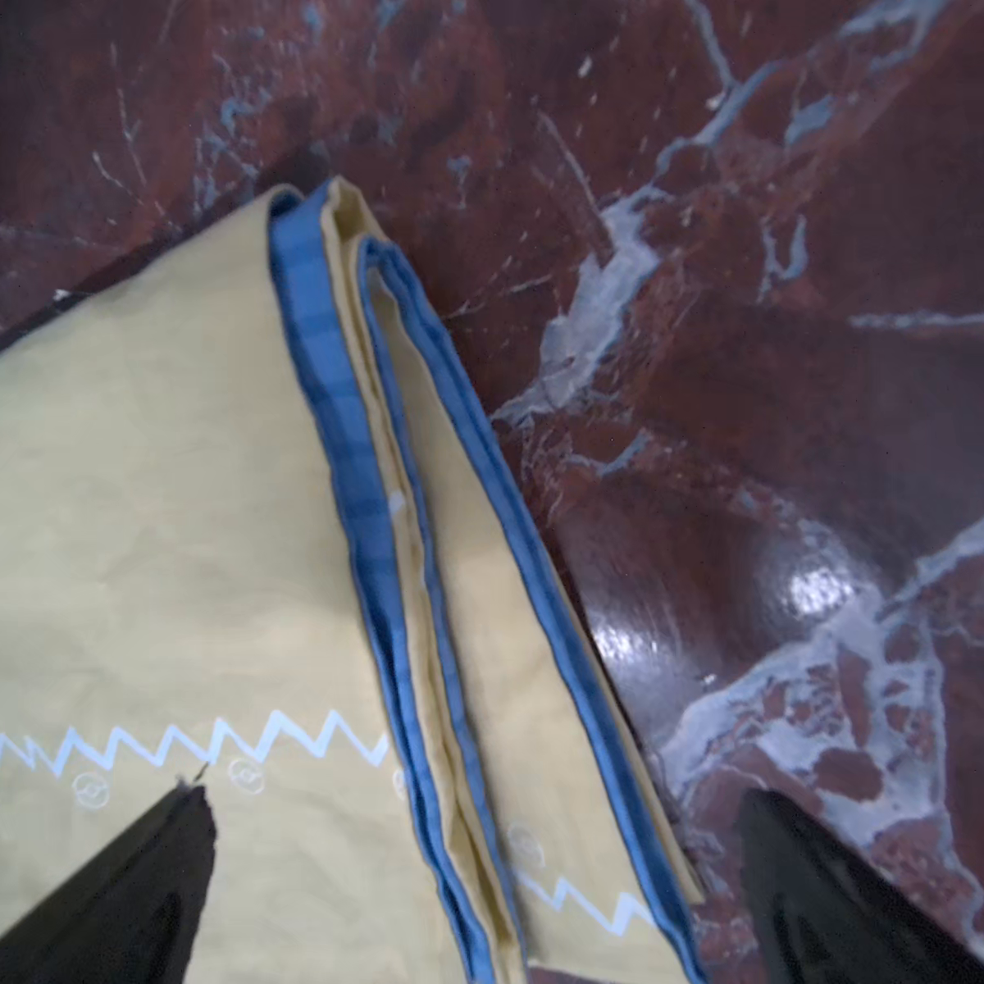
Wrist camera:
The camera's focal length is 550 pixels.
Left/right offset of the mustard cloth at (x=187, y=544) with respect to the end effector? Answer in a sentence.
Laterally, the mustard cloth at (x=187, y=544) lies away from the gripper tips by 70 millimetres left.
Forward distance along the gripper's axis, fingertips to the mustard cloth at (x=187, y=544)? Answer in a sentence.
Along the tool axis, the mustard cloth at (x=187, y=544) sits beyond the tool tip by 50 millimetres.
